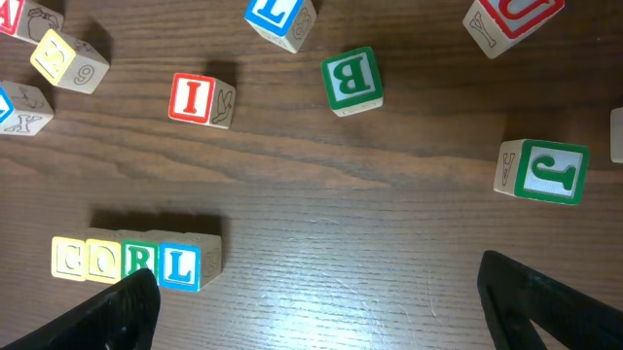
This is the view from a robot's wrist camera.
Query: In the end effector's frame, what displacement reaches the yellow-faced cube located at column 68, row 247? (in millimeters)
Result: Move 173 millimeters to the left, 71 millimeters down and 110 millimeters forward.
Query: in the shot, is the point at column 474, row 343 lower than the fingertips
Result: Yes.
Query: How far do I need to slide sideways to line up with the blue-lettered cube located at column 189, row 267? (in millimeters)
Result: Best guess: 78 millimeters to the left.
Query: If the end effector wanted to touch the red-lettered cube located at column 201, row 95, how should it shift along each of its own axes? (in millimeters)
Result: The fingertips will meet the red-lettered cube located at column 201, row 95 after a gripper-frame move of 67 millimeters to the left, 33 millimeters up and 128 millimeters forward.
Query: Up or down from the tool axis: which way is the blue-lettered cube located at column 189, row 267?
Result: It's down in the gripper's frame.
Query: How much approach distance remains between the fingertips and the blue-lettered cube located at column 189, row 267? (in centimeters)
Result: The blue-lettered cube located at column 189, row 267: 8.8 centimeters.
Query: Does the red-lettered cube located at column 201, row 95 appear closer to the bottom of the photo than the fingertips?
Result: No.
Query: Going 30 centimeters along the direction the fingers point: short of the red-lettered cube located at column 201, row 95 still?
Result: no
